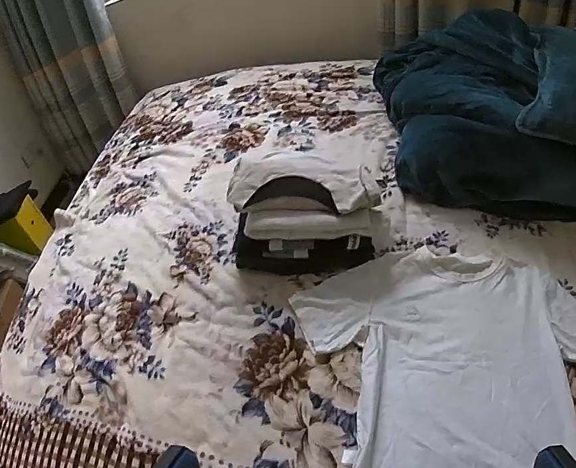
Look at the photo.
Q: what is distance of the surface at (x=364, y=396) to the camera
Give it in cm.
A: 45.1 centimetres
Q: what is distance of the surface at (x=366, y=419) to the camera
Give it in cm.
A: 42.9 centimetres
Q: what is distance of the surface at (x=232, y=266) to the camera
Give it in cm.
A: 67.4 centimetres
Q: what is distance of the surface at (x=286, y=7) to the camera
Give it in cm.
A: 121.1 centimetres
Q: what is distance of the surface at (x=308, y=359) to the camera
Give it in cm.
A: 53.4 centimetres
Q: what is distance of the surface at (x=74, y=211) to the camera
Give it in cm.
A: 94.2 centimetres
